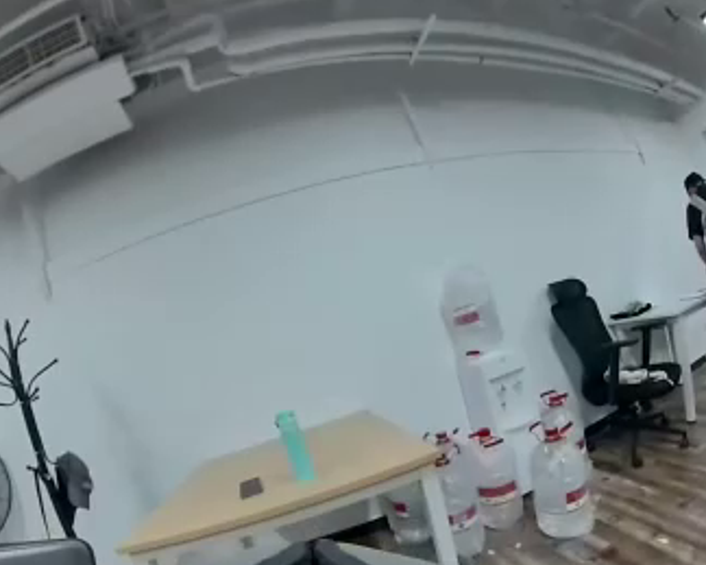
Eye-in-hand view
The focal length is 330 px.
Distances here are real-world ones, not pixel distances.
how far away is the spot at 288,310 from the spot at 306,330

0.17 meters

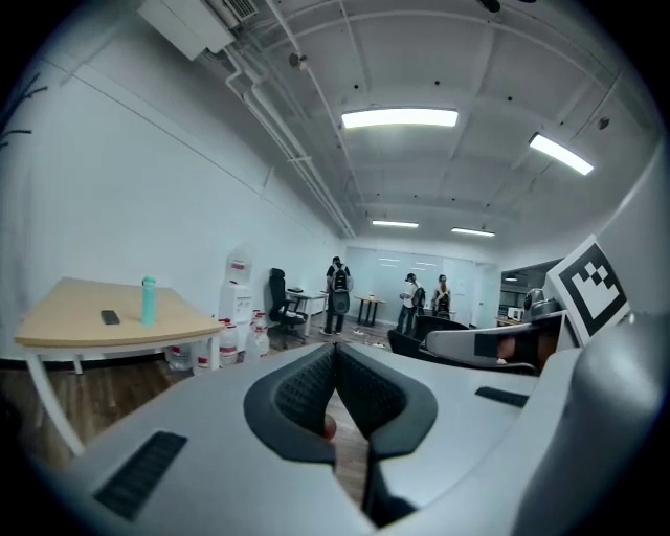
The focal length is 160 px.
how far away is the spot at 304,265 from the spot at 309,260

0.30 meters

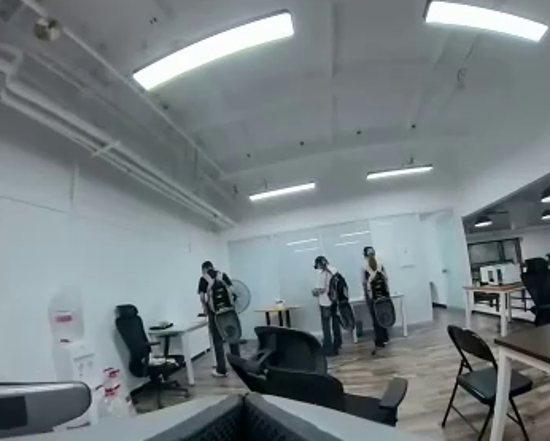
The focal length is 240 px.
how far away is the spot at 70,316 from the spot at 334,93

4.92 meters

